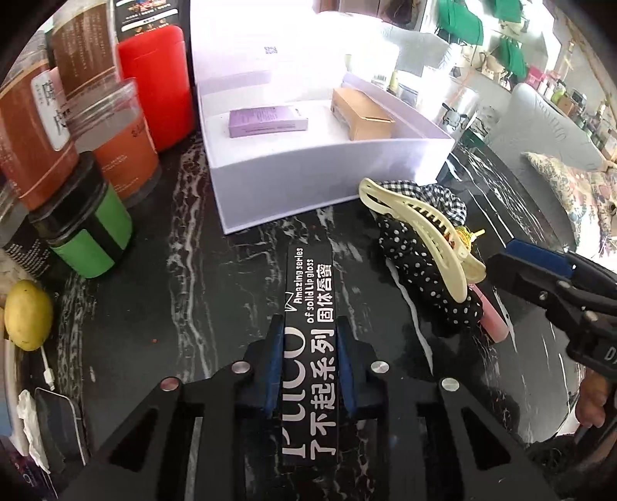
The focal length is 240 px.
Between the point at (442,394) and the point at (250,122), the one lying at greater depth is the point at (250,122).
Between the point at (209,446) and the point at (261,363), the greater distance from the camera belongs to the point at (261,363).
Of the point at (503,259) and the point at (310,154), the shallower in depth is the point at (503,259).
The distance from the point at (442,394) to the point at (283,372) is 0.068m.
